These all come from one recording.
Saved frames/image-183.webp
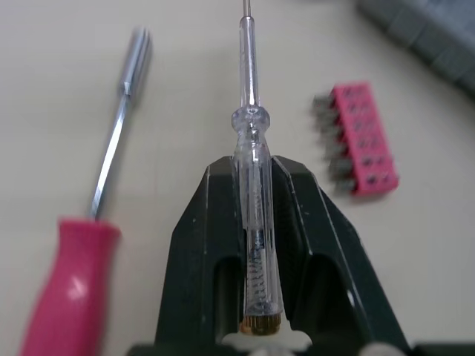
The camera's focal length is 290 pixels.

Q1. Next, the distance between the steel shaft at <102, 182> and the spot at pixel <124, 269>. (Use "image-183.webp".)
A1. 4 cm

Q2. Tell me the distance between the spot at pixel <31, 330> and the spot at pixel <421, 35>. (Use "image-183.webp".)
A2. 19 cm

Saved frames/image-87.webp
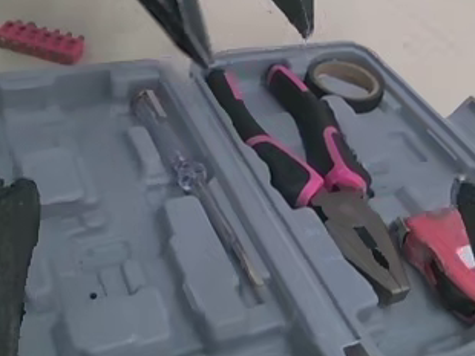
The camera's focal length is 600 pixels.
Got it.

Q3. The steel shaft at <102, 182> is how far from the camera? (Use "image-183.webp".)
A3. 12 cm

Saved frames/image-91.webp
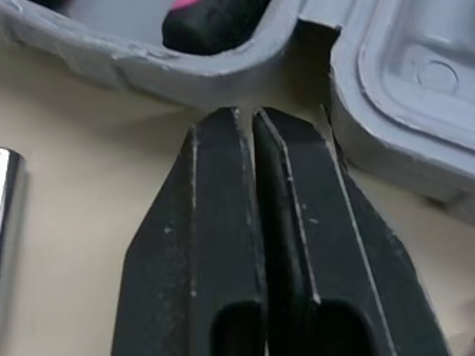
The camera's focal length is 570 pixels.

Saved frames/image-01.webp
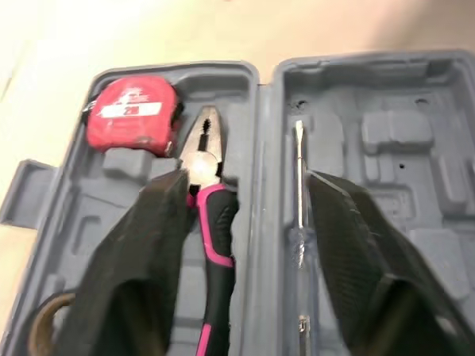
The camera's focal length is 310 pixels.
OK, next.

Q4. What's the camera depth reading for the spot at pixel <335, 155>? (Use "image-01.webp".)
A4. 17 cm

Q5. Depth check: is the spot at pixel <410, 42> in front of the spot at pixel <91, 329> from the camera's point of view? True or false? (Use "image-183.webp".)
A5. false

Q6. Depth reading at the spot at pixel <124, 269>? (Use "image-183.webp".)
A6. 11 cm

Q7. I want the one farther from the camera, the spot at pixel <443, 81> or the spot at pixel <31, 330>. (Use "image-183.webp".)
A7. the spot at pixel <443, 81>

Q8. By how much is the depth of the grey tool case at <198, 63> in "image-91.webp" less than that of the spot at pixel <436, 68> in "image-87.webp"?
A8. 31 cm

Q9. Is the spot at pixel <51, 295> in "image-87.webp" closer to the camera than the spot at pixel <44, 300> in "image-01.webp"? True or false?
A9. false

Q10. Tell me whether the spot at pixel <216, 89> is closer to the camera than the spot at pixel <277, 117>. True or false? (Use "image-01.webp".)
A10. false

